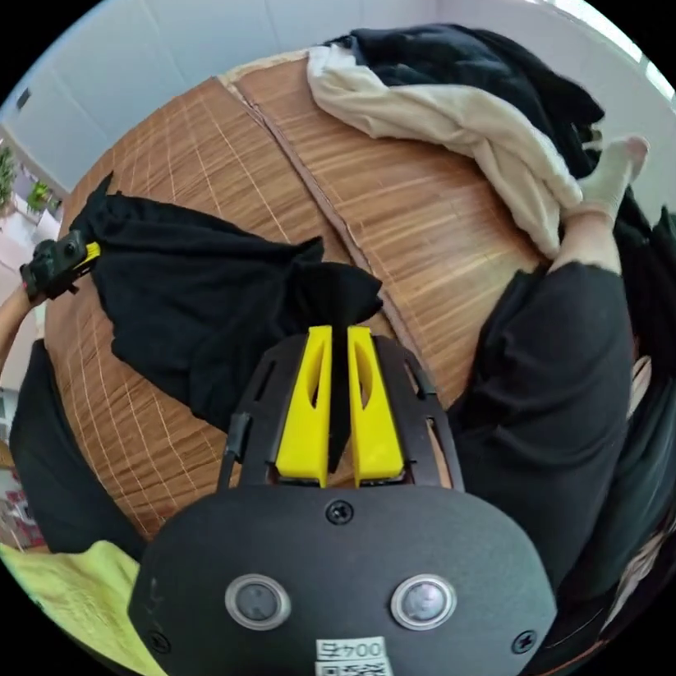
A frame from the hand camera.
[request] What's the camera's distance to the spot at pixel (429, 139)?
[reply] Approx. 324 mm.
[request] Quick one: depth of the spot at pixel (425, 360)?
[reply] Approx. 272 mm.
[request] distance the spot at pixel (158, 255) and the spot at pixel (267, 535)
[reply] Approx. 464 mm.
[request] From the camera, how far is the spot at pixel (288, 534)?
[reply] Approx. 40 mm.
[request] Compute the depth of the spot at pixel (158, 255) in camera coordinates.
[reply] Approx. 328 mm.
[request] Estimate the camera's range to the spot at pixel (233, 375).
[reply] Approx. 283 mm.
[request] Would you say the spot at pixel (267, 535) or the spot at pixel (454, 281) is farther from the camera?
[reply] The spot at pixel (454, 281).
